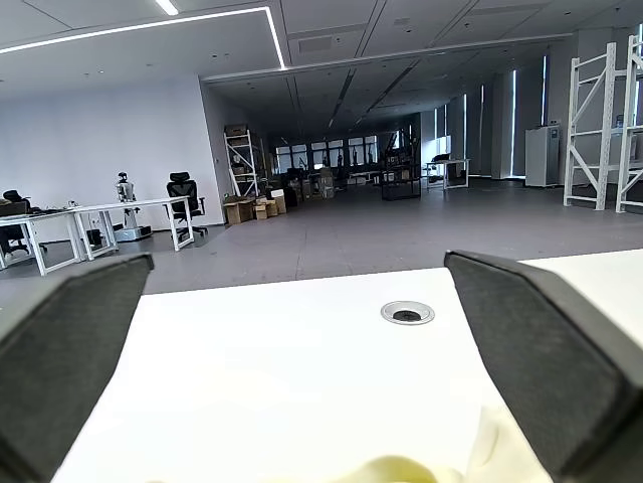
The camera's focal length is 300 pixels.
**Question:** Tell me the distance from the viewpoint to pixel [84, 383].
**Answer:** 6.9 cm

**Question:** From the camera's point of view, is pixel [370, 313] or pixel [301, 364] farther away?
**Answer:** Pixel [370, 313]

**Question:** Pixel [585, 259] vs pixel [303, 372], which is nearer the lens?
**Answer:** Pixel [303, 372]

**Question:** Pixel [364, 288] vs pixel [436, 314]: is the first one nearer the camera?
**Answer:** No

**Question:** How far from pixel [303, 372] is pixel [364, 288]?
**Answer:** 20.8 cm

